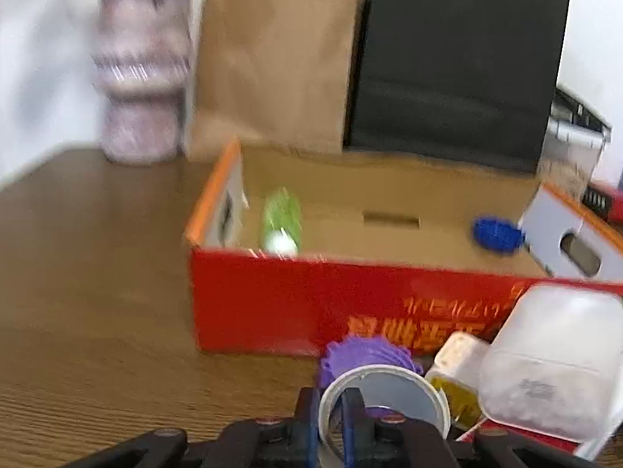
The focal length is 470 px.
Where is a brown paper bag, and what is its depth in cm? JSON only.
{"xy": [272, 56], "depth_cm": 53.3}
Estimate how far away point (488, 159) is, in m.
0.558
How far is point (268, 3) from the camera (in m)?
0.507
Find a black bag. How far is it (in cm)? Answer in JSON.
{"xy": [457, 63], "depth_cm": 50.1}
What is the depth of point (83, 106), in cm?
60.7
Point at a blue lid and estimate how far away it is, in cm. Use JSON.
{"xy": [497, 233], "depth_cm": 44.0}
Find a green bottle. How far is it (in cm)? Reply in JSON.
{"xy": [281, 221], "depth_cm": 37.9}
